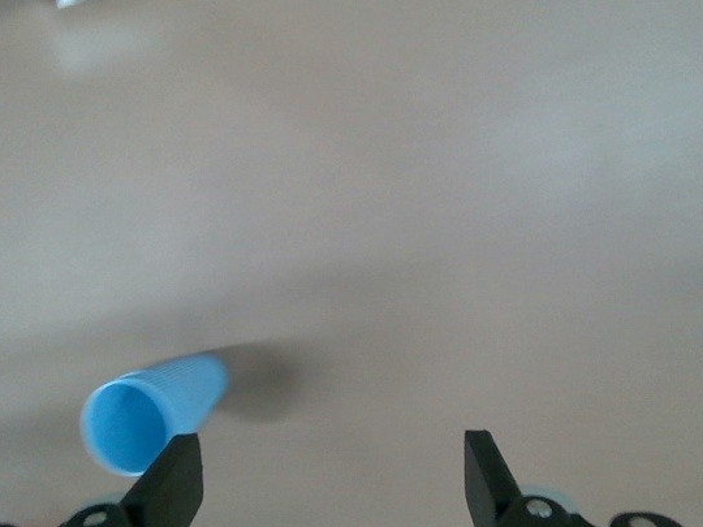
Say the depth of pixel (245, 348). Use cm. 53.3cm
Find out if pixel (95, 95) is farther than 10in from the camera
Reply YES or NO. YES
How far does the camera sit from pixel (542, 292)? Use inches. 18.5in
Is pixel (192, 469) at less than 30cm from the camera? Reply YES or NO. YES
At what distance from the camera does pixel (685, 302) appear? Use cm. 44.7cm
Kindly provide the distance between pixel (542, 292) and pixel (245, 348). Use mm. 304mm
